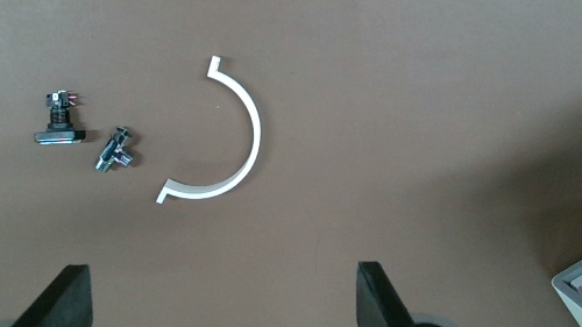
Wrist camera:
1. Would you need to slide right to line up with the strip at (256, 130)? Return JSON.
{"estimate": true}
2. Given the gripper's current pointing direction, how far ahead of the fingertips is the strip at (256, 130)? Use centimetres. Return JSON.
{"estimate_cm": 39.0}
